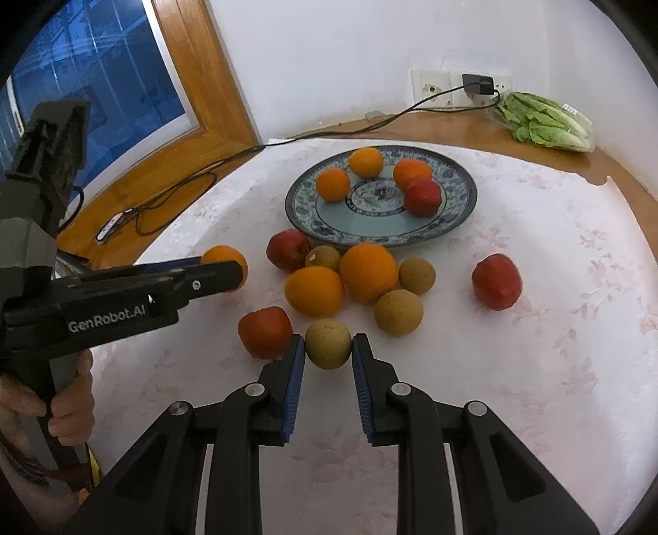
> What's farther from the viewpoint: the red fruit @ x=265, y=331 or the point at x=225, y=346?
The point at x=225, y=346.
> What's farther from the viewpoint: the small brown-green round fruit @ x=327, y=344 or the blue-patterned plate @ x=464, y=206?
The blue-patterned plate.
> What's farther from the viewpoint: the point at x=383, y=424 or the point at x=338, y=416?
The point at x=338, y=416.
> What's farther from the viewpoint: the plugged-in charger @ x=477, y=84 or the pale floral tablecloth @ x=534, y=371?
The plugged-in charger.
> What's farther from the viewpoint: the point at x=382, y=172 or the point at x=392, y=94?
The point at x=392, y=94.
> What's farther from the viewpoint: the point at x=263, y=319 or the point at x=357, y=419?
The point at x=263, y=319.
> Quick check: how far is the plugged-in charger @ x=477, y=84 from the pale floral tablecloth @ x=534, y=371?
49.0 centimeters.
